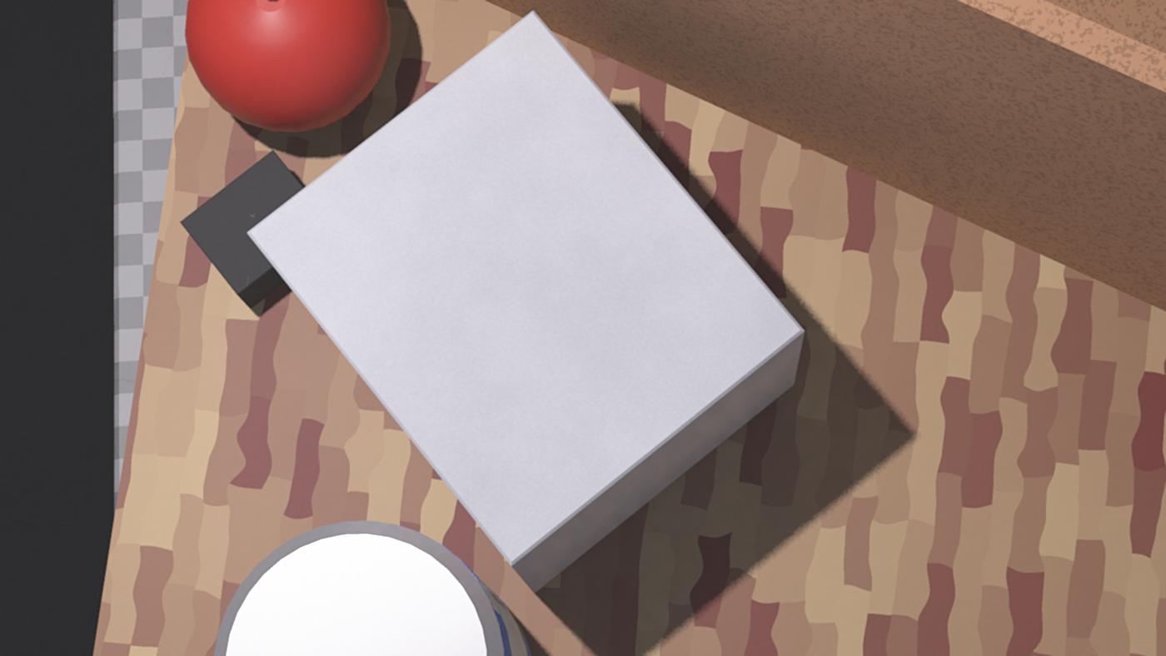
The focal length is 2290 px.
Query: depth of the box at pixel 534,300
[a] 61.8 cm [b] 37.0 cm [c] 22.1 cm [d] 13.3 cm
Result: a
Query: Compute the depth of the block at pixel 236,218 in camera coordinates.
[a] 114.9 cm [b] 69.1 cm
Result: b
Query: Ranking the surface at 1138,121 and the surface at 365,121 by distance from the camera, which comes out farther?
[a] the surface at 1138,121 [b] the surface at 365,121
Result: b
Query: 30 cm — is the surface at 490,141 closer than that to the camera?
[a] No [b] Yes
Result: a
Query: Depth to the surface at 492,77, please.
[a] 13.1 cm [b] 63.2 cm [c] 28.7 cm
Result: b
